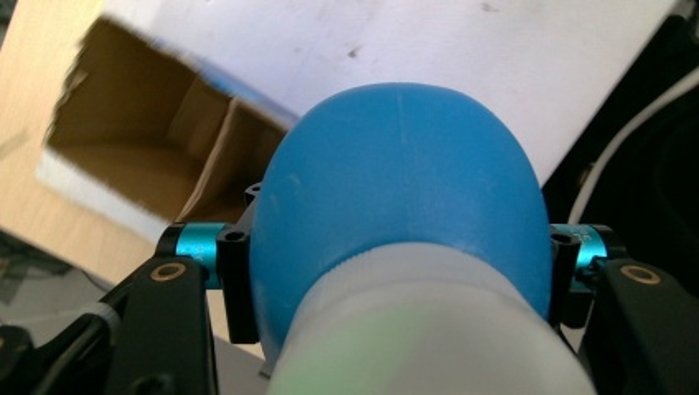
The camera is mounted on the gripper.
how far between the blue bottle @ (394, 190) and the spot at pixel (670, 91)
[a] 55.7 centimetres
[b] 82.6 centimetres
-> [a] 55.7 centimetres
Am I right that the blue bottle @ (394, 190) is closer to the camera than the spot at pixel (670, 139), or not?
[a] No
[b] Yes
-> [b] Yes
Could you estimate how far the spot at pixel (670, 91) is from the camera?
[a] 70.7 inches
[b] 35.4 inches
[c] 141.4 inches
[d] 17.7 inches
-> [d] 17.7 inches
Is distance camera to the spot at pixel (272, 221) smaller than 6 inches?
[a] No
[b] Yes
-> [b] Yes
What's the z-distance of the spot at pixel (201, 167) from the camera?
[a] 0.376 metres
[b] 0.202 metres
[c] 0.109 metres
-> [a] 0.376 metres
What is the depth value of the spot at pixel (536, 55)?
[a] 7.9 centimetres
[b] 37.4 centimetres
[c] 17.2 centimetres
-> [b] 37.4 centimetres
